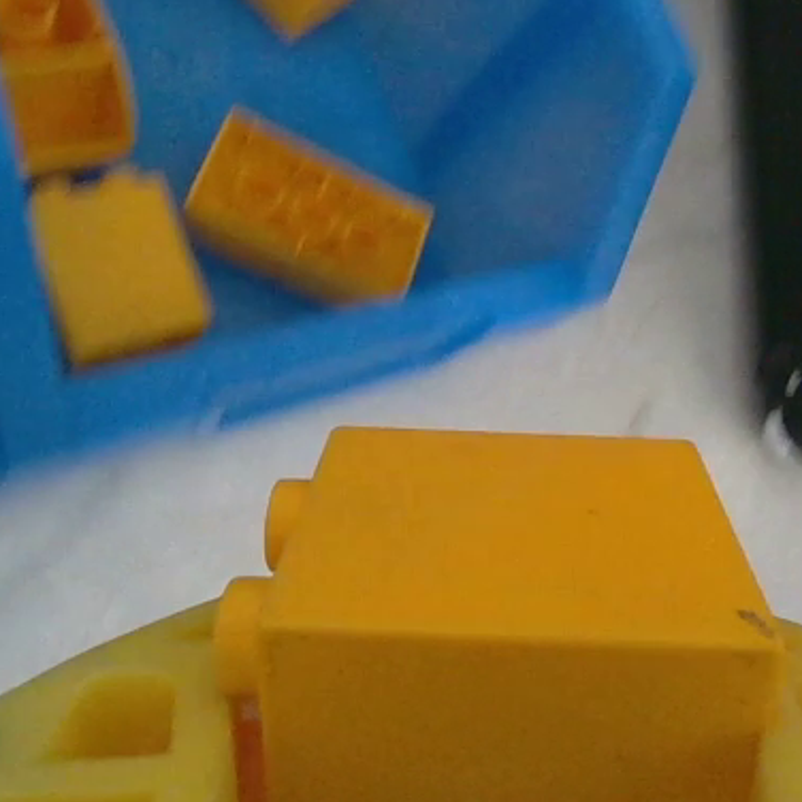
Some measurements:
If I'm looking through this camera, how far away is the orange-yellow lego at (276, 205)?
229 millimetres
Check whether the orange-yellow lego at (276, 205) measures more than 20 millimetres from side to side.
yes
So how long's the orange-yellow lego at (276, 205)?
64 millimetres
How much distance lies between the blue bin at (504, 73) and the orange-yellow lego at (276, 205), point to point?
72 millimetres
